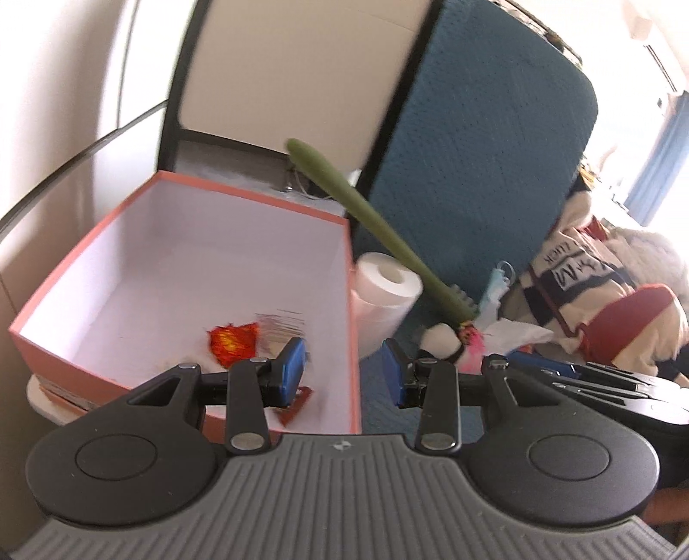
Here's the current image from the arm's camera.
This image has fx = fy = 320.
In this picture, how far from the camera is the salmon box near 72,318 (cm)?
26
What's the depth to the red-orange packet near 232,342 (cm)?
37
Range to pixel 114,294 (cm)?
36
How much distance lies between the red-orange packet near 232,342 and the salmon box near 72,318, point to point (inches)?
8
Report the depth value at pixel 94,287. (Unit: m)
0.31
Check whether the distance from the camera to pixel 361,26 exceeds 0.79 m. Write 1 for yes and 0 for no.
0
